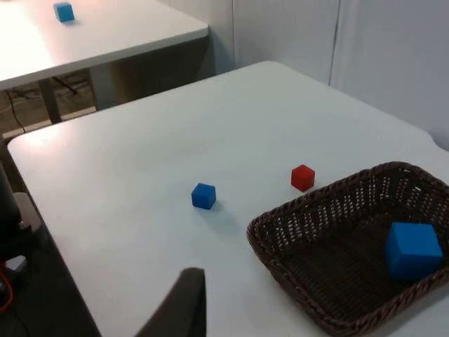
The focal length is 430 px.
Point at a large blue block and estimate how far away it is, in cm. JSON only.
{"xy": [412, 250], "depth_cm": 51.3}
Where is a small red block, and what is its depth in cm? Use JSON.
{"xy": [302, 177], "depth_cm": 69.3}
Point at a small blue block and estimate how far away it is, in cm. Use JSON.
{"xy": [203, 196], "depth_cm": 66.6}
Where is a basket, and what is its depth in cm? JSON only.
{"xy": [344, 260], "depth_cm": 57.4}
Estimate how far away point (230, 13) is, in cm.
124.5
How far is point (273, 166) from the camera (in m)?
0.769
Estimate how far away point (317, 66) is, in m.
1.030
